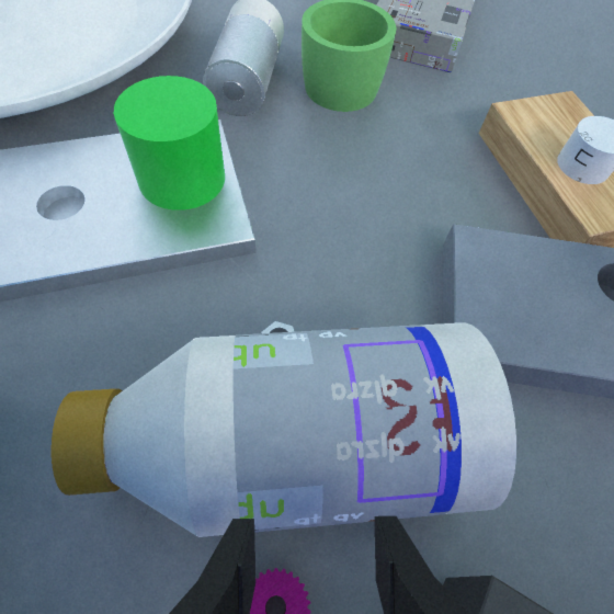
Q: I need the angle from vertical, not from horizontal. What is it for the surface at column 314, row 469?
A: Roughly 53°
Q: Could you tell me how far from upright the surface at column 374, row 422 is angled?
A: Roughly 74°
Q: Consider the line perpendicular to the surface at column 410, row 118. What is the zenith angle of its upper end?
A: Roughly 0°
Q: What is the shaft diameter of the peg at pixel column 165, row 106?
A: Roughly 4.1 cm
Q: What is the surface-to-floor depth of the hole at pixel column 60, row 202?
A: Roughly 0.7 cm
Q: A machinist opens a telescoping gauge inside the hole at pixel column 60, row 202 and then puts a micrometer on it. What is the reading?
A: Roughly 2.1 cm
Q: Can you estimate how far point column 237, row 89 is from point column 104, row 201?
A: Roughly 9.2 cm
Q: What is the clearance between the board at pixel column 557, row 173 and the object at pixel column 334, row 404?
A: Roughly 9.3 cm
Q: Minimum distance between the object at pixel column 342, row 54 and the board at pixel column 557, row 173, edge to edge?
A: Roughly 6.0 cm
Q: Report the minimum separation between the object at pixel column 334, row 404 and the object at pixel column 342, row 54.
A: Roughly 15.4 cm
